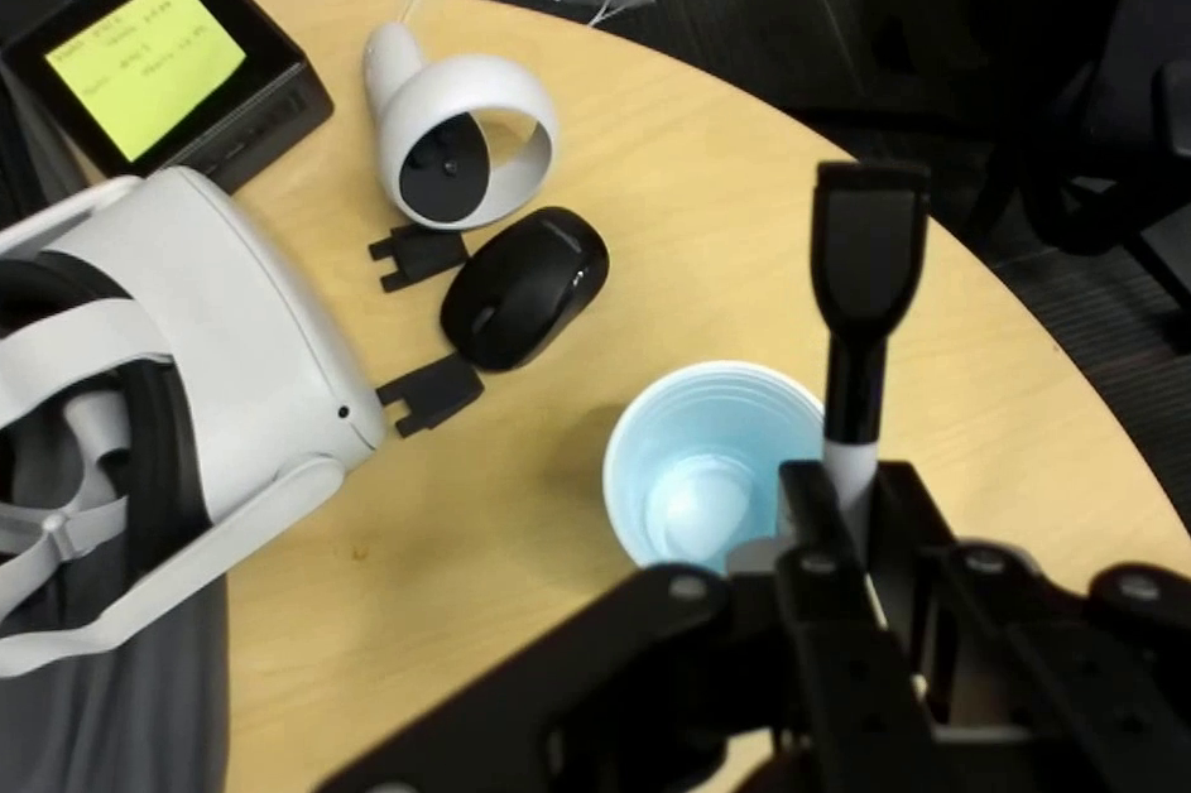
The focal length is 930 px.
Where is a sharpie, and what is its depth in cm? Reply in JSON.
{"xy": [859, 368], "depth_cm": 16.3}
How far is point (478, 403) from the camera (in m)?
0.48
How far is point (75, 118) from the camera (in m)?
0.46
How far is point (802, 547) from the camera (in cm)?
13.2
